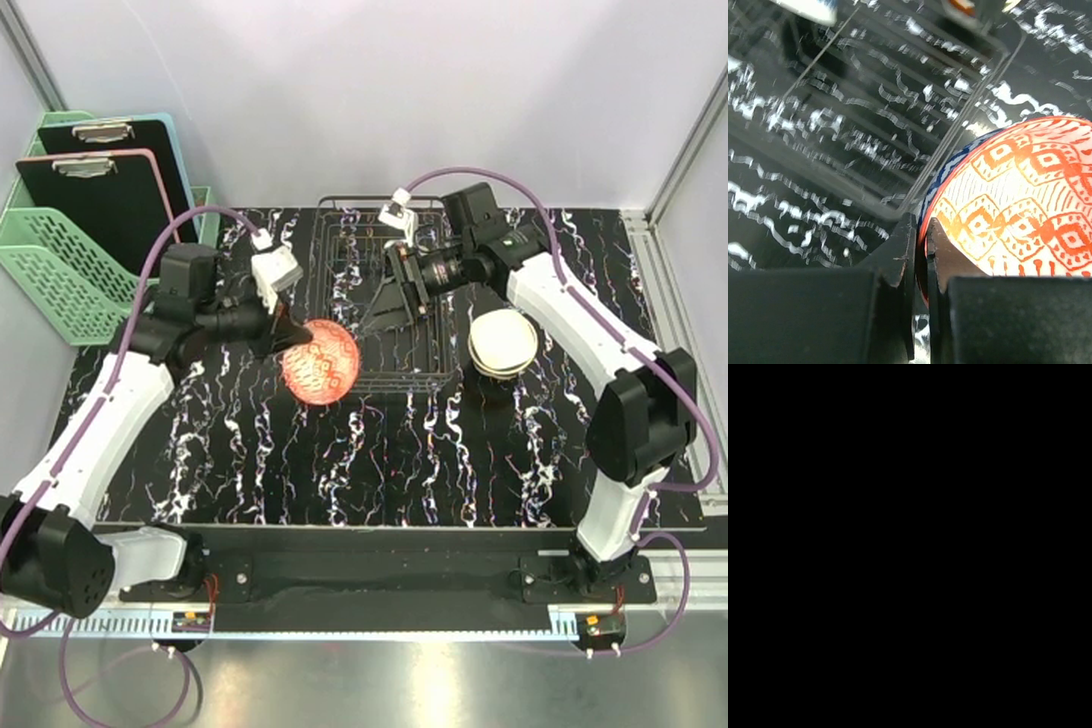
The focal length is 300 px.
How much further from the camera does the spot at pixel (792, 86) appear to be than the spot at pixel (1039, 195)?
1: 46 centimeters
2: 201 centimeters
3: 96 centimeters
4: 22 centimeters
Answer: 4
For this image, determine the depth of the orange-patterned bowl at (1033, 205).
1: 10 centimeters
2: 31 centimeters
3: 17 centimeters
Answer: 3
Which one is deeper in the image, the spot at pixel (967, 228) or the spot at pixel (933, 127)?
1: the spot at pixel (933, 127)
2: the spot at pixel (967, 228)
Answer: 1
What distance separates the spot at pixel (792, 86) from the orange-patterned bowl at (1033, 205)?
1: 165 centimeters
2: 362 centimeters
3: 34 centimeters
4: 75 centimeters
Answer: 3
